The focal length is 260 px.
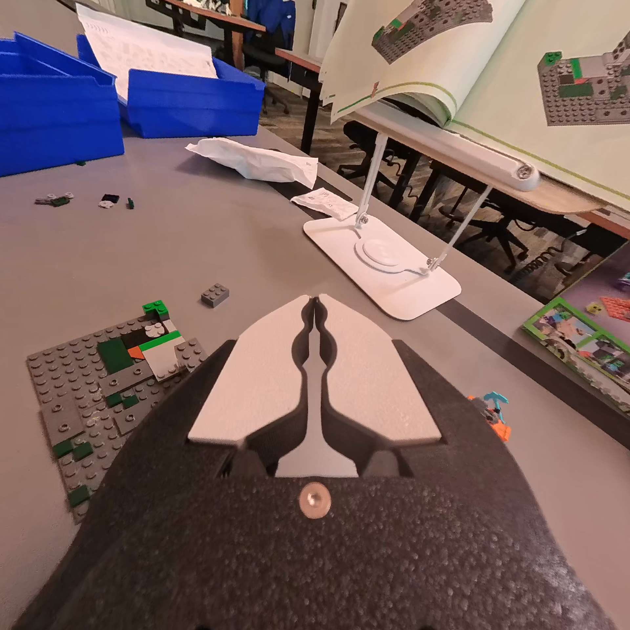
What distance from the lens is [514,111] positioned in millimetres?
237

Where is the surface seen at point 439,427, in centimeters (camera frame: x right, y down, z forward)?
(3.1, 2.8, 6.7)

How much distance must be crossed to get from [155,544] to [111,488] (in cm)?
1.9

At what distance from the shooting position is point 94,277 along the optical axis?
26.3cm

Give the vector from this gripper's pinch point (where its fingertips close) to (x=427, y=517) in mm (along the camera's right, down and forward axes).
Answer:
(20, 45, -97)

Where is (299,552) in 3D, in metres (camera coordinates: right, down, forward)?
(-0.002, 0.039, 0.043)

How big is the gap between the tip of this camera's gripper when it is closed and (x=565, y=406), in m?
0.333

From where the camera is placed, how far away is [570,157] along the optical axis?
0.224m

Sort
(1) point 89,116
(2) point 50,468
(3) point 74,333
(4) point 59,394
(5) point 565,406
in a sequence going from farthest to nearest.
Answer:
1. (1) point 89,116
2. (5) point 565,406
3. (3) point 74,333
4. (4) point 59,394
5. (2) point 50,468

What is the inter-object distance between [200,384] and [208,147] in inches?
18.67

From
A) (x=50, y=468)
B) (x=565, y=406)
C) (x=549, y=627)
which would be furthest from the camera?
(x=565, y=406)

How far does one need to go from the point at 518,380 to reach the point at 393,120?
0.322m

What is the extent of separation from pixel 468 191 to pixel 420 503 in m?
3.854

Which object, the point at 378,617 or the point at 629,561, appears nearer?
the point at 378,617

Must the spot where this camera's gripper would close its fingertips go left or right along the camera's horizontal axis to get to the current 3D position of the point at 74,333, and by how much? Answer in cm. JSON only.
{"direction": "left", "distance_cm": 20.1}

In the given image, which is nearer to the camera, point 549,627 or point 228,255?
point 549,627

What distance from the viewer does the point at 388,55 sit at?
242mm

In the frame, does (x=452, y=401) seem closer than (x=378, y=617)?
No

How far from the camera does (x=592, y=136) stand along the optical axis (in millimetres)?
217

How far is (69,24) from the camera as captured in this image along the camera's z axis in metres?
0.771

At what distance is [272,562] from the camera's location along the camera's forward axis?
42 mm

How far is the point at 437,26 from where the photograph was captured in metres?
0.219

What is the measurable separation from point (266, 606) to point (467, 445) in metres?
0.051

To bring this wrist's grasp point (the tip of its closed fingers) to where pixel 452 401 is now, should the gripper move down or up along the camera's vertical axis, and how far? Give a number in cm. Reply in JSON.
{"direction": "down", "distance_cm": 3.2}

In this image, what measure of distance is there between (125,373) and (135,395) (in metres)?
0.022

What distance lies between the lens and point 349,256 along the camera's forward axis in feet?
1.269

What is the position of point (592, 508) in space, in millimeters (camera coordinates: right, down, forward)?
(234, 163, 223)
